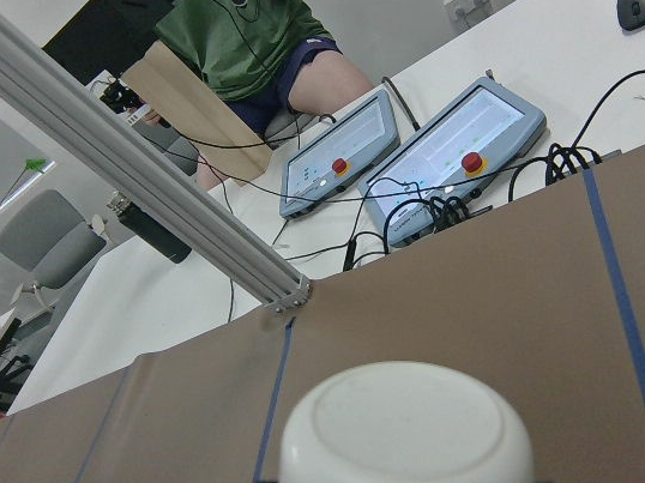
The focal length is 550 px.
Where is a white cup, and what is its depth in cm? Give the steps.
Position in the image: (397, 426)
Endpoints: (285, 427), (524, 427)
Apparent span = 524 − 285 = 239 px
Physical span ≈ 6.4 cm
Depth = focal length × physical span ÷ apparent span = 550 × 6.4 ÷ 239 = 14.7 cm
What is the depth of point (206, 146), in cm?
138.1
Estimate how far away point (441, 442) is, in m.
0.135
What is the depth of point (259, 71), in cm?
160.8
